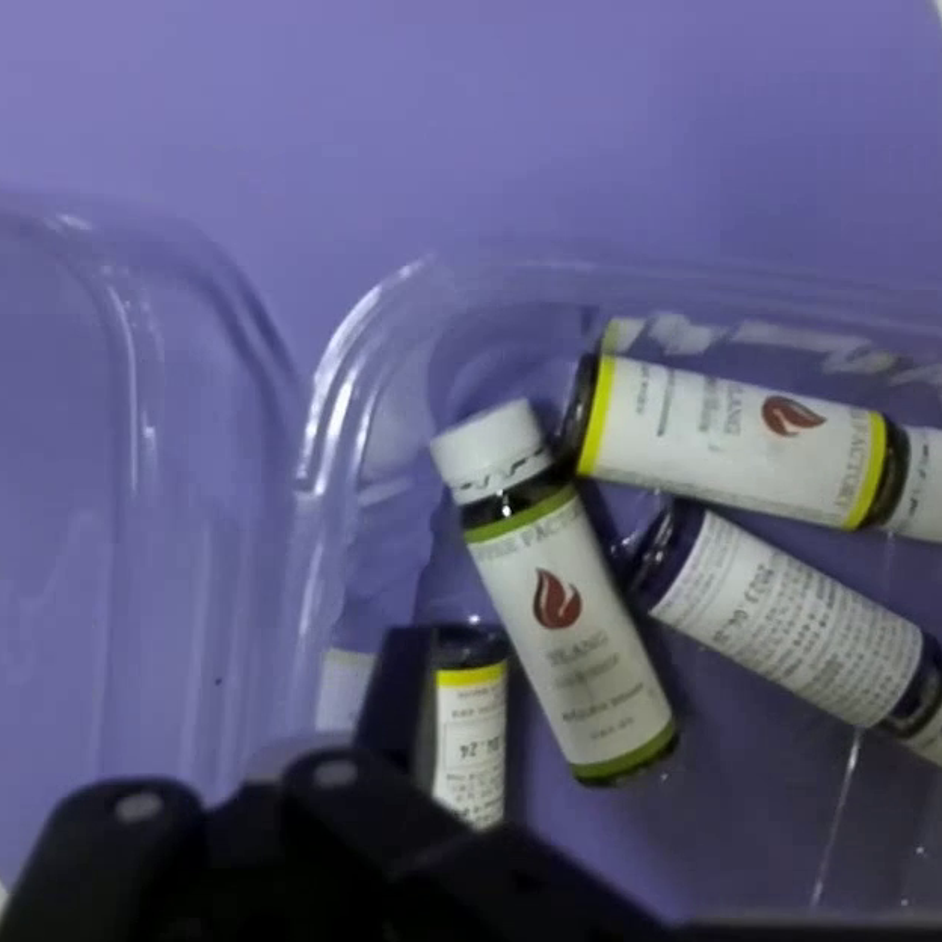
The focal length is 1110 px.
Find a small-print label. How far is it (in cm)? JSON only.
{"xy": [812, 625], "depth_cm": 21.5}
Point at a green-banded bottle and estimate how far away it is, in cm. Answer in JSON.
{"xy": [568, 633], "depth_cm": 21.8}
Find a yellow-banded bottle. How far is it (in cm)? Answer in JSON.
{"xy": [725, 440], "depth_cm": 20.8}
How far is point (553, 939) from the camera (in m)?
0.085
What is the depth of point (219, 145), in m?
0.223
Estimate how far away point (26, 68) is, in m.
0.221
